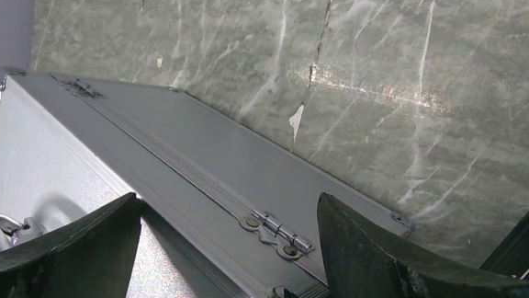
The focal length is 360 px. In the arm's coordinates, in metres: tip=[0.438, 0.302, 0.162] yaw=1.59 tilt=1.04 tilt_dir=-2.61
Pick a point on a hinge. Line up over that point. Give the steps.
Hinge: pixel (276, 234)
Spot straight below the gripper: (361, 179)
Gap right in the image ≈ 0.009 m (measured parallel to the ground, though from here the point appears left of the landing spot)
Gap up in the image ≈ -0.016 m
Image right, in the arm's axes = (cos(yaw), sin(yaw)) = (cos(1.59), sin(1.59)) = (-0.019, 1.000)
Image up, in the arm's axes = (-sin(yaw), cos(yaw)) = (-1.000, -0.019)
Move = gap right × image right + gap up × image up = 0.009 × (-0.019, 1.000) + (-0.016) × (-1.000, -0.019) = (0.016, 0.009) m
Goal = tip + move = (0.438, 0.302) + (0.016, 0.009) = (0.454, 0.311) m
Distance to move = √(0.016² + 0.009²) = 0.018 m
Lined up before the move (within 0.02 m)? 0.018 < 0.02, so yes
